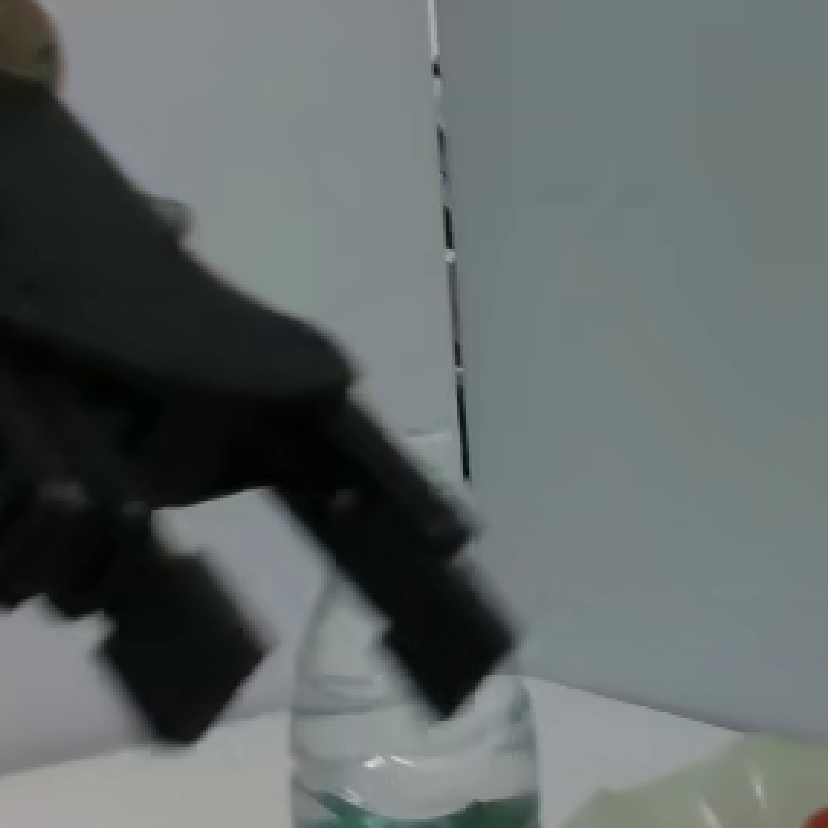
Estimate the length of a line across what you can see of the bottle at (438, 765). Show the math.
True size: about 5.7 cm
Edges: (293, 765), (537, 765)
Apparent size = 537 - 293 = 244 px
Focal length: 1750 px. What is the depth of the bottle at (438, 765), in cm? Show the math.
Depth = focal length * true size / apparent size = 1750 * 5.7 / 244 = 40.9 cm
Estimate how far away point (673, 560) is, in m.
0.836
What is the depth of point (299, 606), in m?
0.923
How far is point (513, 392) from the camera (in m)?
0.934
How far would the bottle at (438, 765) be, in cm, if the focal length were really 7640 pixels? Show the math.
Depth = focal length * true size / apparent size = 7640 * 5.7 / 244 = 178.5 cm
